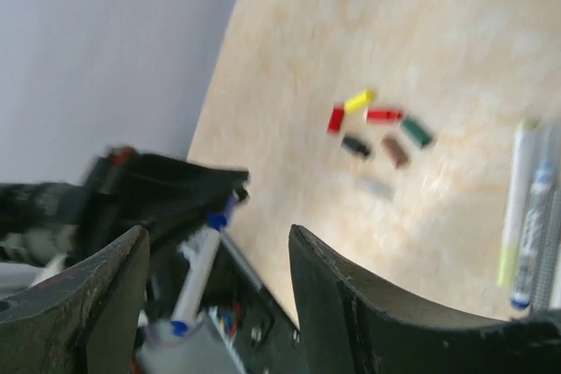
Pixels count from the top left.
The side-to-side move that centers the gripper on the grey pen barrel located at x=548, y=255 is 0.222 m right.
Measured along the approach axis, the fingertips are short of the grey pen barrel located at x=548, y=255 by 0.047 m.
